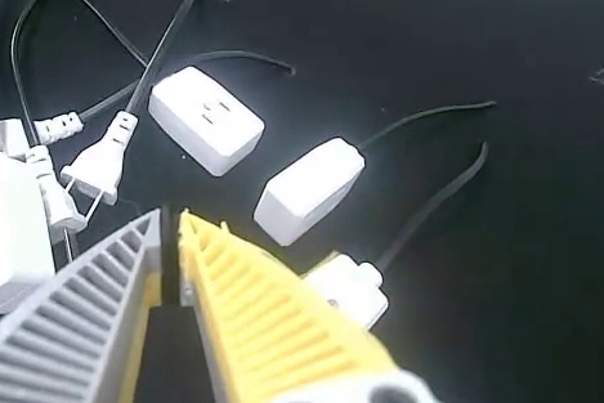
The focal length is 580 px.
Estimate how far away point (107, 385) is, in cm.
8.2
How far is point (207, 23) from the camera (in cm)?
31.8
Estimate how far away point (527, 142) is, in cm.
33.3
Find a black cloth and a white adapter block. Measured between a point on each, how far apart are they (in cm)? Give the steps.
Black cloth: at (523, 292), depth ≈ 27.0 cm
White adapter block: at (197, 112), depth ≈ 25.8 cm
Gap across the image ≈ 17.0 cm
Depth gap = 27.0 - 25.8 = 1.2 cm
Distance = √(gap across the image² + depth gap²) = √(17.0² + 1.2²) = 17.0 cm
